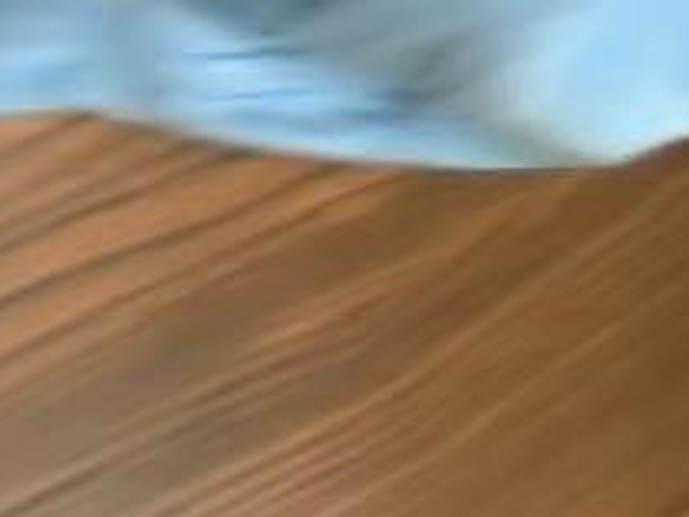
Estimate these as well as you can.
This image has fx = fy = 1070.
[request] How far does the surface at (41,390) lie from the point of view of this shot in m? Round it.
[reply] roughly 0.19 m
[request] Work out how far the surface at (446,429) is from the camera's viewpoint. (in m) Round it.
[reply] roughly 0.24 m
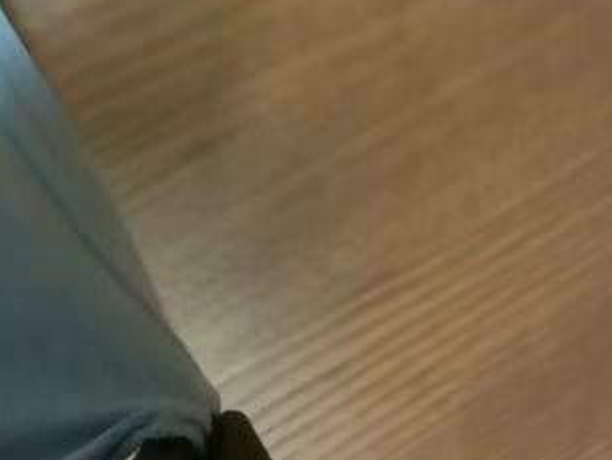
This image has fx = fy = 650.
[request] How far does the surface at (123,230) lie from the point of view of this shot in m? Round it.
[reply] roughly 0.24 m
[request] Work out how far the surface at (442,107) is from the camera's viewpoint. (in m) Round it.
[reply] roughly 0.28 m
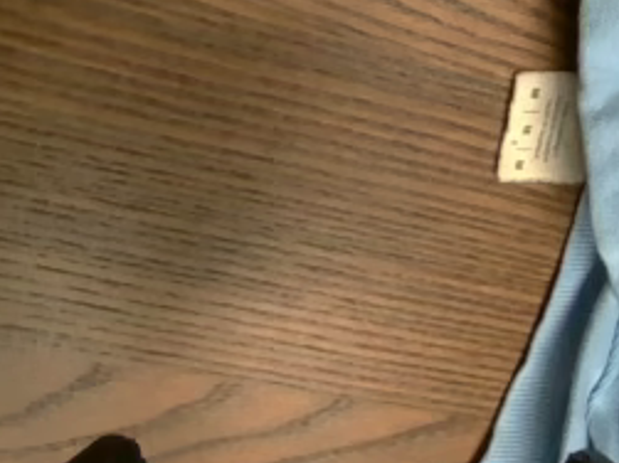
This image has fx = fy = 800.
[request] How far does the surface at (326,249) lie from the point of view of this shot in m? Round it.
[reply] roughly 0.19 m
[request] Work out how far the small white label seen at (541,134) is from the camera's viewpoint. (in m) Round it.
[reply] roughly 0.18 m
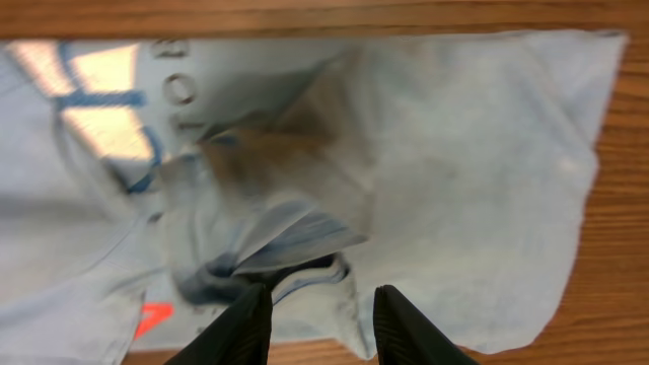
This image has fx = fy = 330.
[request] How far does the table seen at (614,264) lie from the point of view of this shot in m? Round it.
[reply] roughly 0.21 m
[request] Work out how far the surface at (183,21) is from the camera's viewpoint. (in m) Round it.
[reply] roughly 0.15 m
